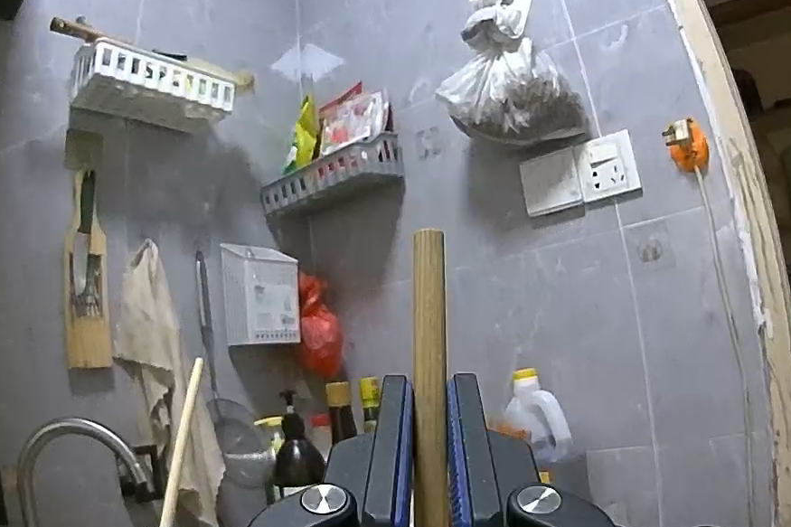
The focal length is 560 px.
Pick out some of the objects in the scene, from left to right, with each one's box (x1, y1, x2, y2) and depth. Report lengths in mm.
1. white plastic basket: [71, 39, 235, 132], 652 mm
2. white plastic basket: [221, 243, 300, 346], 849 mm
3. red plastic bag: [297, 271, 344, 380], 904 mm
4. white plastic jug: [504, 368, 572, 468], 690 mm

